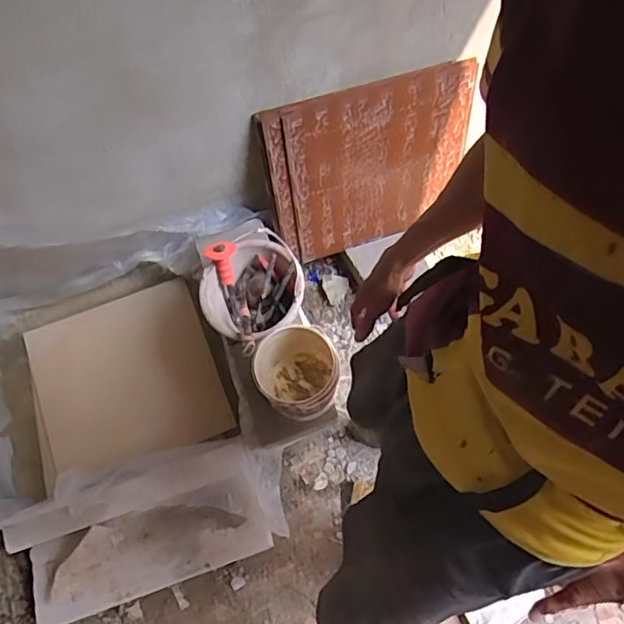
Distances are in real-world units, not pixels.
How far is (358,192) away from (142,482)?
3.206 feet

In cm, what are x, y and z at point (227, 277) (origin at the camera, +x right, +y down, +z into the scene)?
(-22.1, -9.0, 142.1)

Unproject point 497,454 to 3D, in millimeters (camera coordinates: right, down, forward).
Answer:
(180, 139, 530)

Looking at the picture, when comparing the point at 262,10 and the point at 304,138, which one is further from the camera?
the point at 304,138

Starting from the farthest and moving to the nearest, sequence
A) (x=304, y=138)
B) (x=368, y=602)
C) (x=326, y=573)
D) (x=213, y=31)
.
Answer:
(x=326, y=573), (x=304, y=138), (x=213, y=31), (x=368, y=602)

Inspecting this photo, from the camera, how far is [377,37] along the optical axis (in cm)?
122.7

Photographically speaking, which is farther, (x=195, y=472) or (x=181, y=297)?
(x=181, y=297)

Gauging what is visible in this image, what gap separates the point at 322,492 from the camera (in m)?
1.579

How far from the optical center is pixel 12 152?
3.953ft

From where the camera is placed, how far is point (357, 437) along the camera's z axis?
1624mm

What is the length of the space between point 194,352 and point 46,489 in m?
0.602

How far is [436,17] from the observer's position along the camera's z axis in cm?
123.0

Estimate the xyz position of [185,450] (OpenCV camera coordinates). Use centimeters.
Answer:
(-33.0, 36.0, 142.0)

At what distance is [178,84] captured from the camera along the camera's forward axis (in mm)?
1164

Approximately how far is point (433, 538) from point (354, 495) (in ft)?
2.998

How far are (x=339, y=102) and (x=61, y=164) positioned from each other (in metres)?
0.663

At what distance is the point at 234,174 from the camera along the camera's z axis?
1.490 meters

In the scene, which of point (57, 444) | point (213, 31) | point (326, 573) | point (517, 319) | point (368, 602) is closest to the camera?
point (517, 319)

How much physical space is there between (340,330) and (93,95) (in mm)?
969

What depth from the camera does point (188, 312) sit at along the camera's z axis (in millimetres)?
1786

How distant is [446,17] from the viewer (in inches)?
48.58

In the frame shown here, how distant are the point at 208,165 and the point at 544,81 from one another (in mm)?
1232
